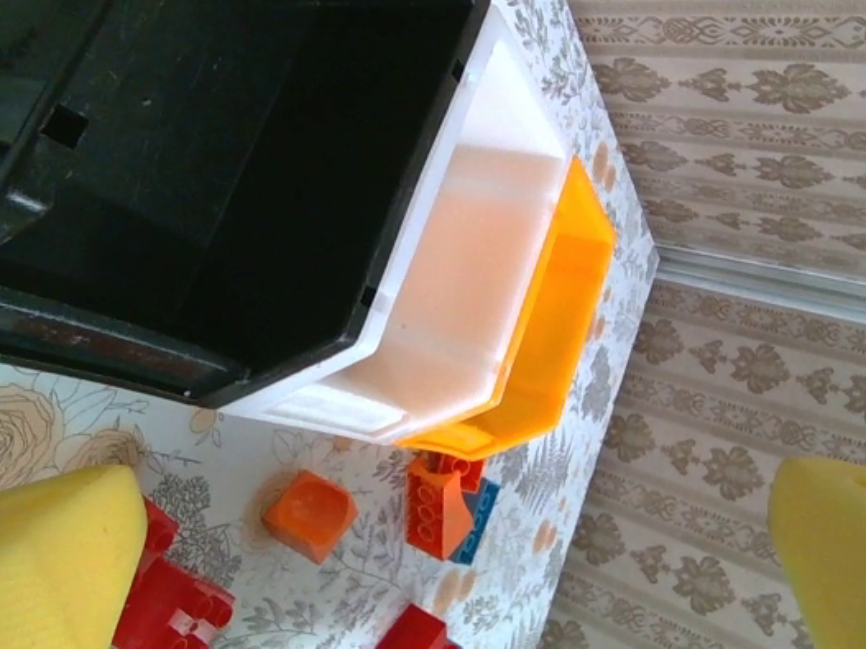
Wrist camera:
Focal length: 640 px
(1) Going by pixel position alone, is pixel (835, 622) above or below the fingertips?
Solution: below
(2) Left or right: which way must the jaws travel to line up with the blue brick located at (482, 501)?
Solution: right
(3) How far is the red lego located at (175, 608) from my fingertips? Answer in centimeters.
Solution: roughly 22.0cm
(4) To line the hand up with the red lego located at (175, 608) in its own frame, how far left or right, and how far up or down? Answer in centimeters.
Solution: left by 11.0cm, down by 16.5cm
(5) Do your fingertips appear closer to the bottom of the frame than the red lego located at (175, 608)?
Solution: no
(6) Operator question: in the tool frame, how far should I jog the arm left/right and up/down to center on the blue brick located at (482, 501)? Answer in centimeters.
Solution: right by 2.5cm, down by 30.6cm
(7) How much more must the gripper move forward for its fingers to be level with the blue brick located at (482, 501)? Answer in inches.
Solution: roughly 11.2in
